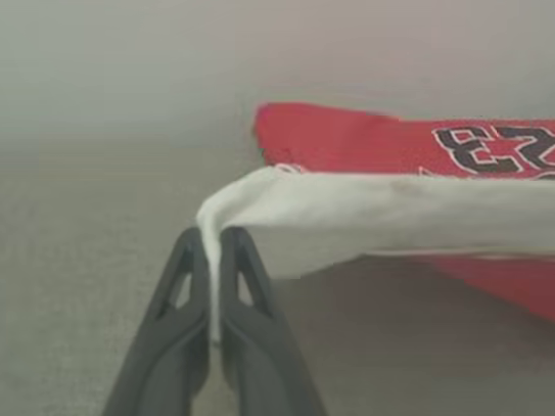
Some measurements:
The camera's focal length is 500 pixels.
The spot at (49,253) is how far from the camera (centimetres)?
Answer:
About 25.1 cm.
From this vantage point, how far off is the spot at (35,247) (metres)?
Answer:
About 0.254 m.
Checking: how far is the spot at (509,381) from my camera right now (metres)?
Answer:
Approximately 0.214 m.
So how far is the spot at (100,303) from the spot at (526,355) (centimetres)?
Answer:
Straight line: 19.1 cm.
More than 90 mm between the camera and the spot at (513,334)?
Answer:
Yes.
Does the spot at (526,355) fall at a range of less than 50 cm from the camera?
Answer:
Yes.
